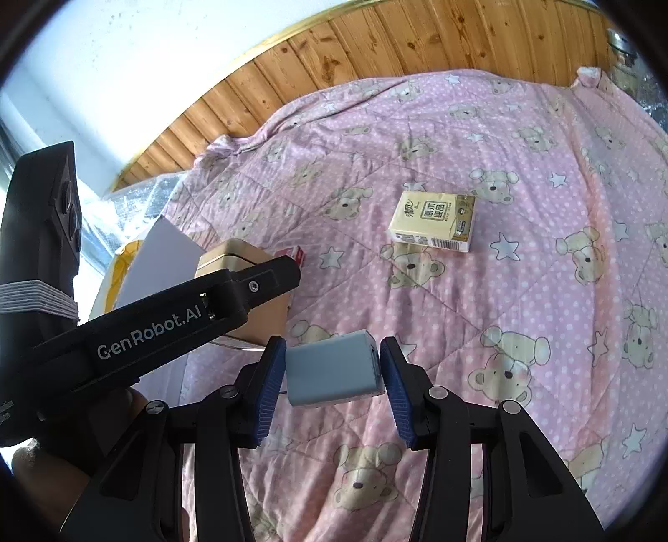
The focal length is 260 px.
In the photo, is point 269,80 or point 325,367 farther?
point 269,80

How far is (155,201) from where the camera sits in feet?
2.154

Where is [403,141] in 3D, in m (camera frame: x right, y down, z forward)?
(0.103, -0.191, 0.319)

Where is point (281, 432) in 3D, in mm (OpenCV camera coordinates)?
(-43, 135, 189)

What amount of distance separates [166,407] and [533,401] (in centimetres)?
20.3

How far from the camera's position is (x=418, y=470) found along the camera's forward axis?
0.131 meters

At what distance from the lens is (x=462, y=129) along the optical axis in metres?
0.284

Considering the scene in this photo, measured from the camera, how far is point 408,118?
1.109 feet

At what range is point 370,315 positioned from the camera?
214 mm

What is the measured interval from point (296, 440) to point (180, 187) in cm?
65.7

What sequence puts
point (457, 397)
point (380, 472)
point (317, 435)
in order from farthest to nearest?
point (317, 435) → point (380, 472) → point (457, 397)

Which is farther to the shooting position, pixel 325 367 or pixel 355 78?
pixel 355 78

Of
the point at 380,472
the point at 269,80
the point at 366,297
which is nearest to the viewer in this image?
the point at 380,472

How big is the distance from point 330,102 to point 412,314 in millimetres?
446

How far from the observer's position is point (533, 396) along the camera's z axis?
0.120m

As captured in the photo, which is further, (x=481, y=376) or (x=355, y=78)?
(x=355, y=78)

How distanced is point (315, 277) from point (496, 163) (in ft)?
0.809

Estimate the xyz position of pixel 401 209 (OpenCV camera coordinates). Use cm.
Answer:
(6.5, -6.2, 22.7)

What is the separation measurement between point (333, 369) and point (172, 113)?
2.536 ft

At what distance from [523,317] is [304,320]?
193 millimetres

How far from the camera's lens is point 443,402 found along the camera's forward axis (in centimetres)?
6.8

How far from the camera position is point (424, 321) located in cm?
18.9

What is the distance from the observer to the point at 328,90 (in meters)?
0.424
